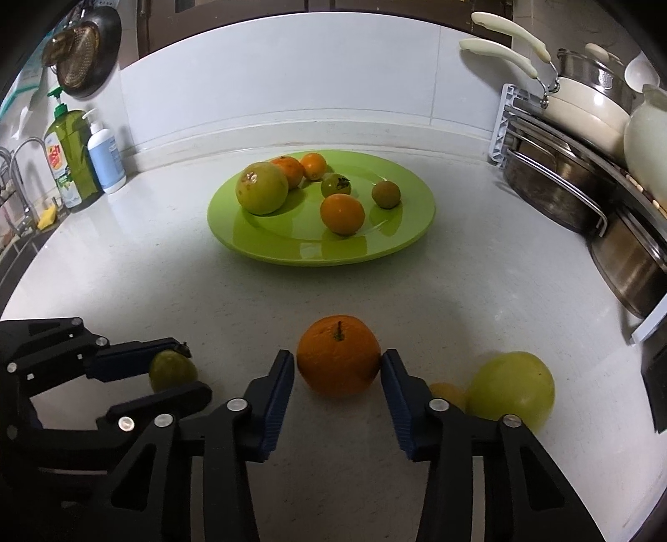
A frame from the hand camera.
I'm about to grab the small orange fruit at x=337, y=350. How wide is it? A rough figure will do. 0.04m
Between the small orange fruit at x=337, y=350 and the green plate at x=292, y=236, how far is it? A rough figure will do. 0.13m
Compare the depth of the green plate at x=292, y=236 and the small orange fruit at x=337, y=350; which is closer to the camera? the small orange fruit
